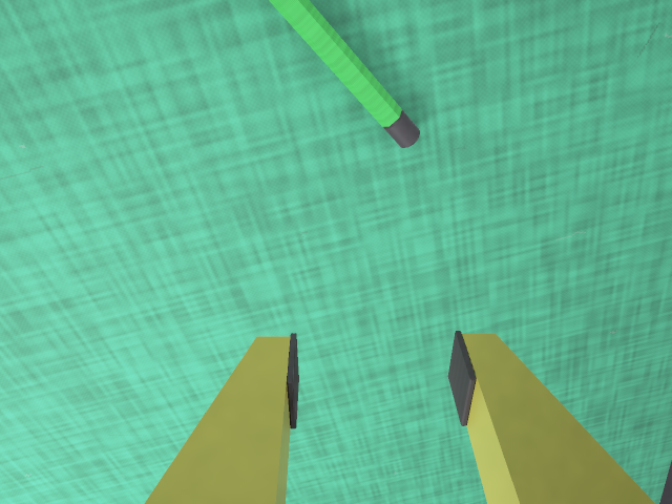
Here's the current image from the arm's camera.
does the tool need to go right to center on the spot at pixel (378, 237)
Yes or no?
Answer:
yes
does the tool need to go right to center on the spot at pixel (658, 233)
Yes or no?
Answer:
yes
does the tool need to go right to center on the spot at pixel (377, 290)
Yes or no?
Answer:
yes
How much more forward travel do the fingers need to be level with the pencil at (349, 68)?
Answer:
107 mm.
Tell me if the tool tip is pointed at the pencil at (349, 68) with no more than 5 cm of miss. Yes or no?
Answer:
yes
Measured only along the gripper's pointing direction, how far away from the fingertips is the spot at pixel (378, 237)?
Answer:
120 mm from the fingertips.
